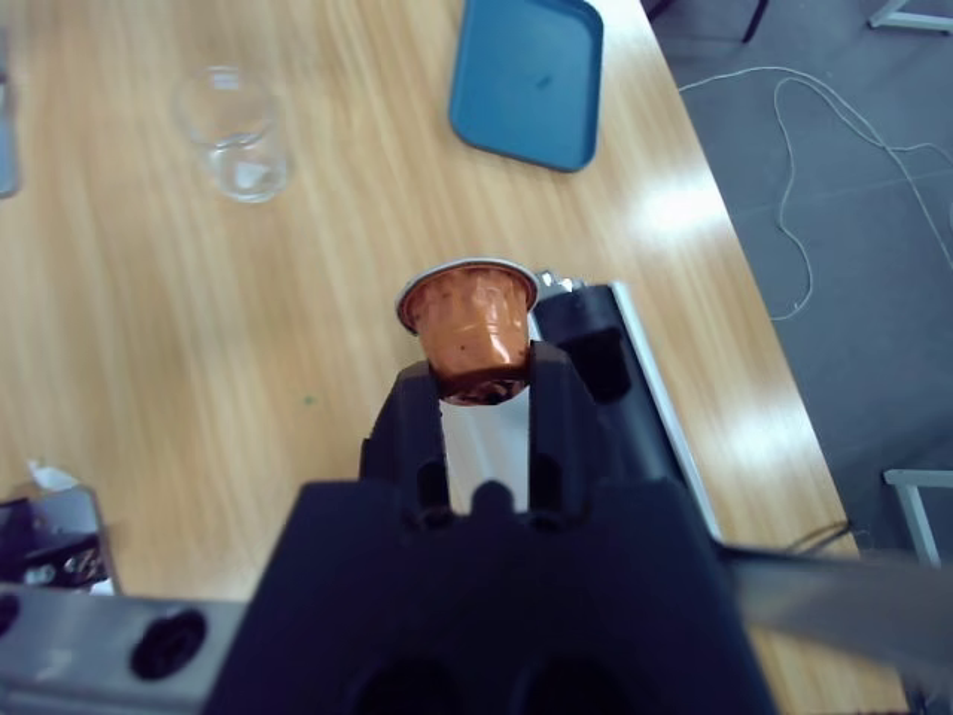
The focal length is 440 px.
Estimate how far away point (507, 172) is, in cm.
48.1
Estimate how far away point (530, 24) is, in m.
0.522
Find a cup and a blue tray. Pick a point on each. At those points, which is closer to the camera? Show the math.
Cup: pixel (227, 112), depth ≈ 41.7 cm
Blue tray: pixel (524, 100), depth ≈ 50.0 cm
Depths: 41.7 < 50.0
Closer: cup
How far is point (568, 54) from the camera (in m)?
0.528
